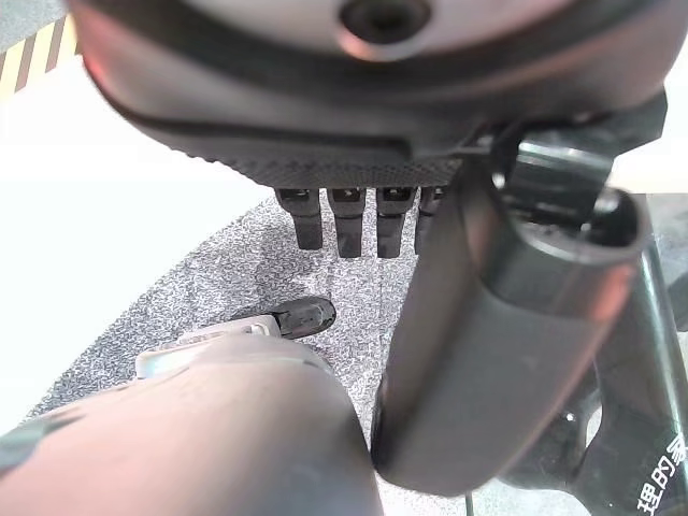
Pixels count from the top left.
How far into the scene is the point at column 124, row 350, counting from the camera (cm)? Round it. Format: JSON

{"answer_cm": 53}

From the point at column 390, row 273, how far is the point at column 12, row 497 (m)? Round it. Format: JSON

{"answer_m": 0.56}

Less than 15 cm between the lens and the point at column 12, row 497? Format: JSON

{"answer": true}

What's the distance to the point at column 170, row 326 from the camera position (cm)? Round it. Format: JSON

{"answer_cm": 54}

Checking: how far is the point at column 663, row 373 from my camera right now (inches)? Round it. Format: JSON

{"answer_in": 13}

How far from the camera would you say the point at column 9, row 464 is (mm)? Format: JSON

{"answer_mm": 87}

